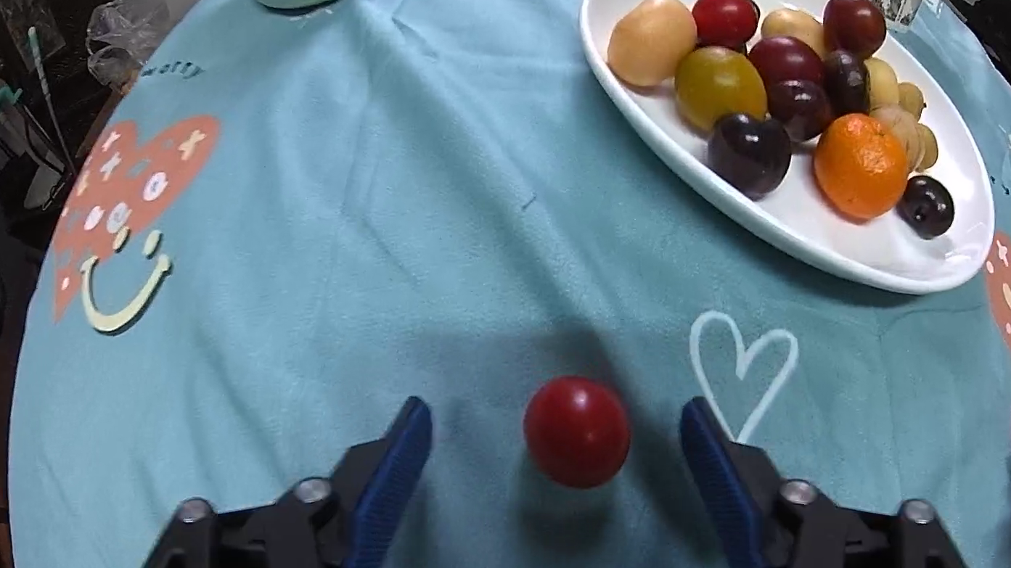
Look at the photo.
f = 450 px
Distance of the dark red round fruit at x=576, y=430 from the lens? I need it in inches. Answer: 4.5 in.
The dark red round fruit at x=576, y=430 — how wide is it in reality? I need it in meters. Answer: Around 0.030 m across.
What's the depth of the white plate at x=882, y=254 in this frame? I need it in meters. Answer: The white plate at x=882, y=254 sits about 0.164 m away.
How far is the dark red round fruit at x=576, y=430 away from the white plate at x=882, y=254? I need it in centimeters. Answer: Somewhere around 16.2 cm.
